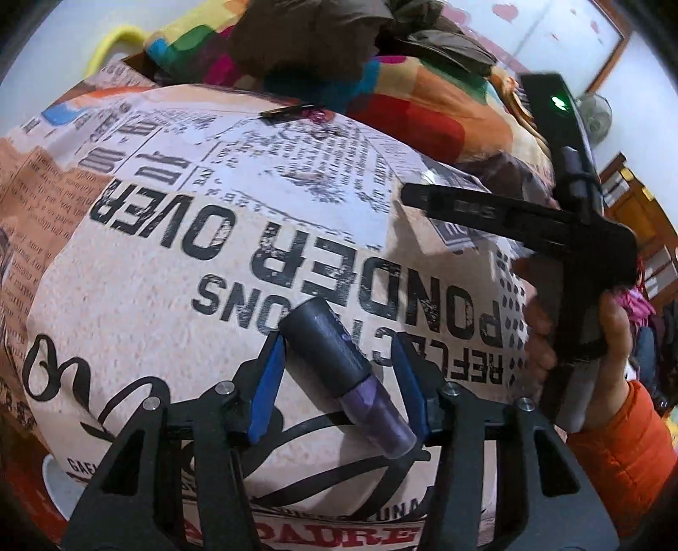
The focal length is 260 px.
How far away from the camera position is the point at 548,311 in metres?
0.12

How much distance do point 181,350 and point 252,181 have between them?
12.4cm

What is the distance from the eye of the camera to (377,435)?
98mm

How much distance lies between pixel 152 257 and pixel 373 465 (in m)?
0.17

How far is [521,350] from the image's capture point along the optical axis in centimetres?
17.2

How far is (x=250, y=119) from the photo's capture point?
0.21 m

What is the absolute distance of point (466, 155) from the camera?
0.33 meters

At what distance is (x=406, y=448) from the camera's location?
0.312ft

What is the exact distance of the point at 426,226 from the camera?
202 millimetres

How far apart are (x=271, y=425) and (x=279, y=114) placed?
263 millimetres

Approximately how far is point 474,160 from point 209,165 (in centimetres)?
35.1

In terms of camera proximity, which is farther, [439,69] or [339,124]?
[439,69]

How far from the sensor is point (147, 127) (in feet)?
0.57

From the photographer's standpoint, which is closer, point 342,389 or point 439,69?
point 342,389

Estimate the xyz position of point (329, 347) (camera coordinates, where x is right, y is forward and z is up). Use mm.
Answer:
(-4, 109, -32)

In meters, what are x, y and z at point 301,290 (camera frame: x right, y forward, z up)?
(-0.021, 0.143, -0.010)

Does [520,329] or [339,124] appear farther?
[339,124]

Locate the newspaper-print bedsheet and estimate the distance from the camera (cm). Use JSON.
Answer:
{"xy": [170, 276], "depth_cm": 12.2}
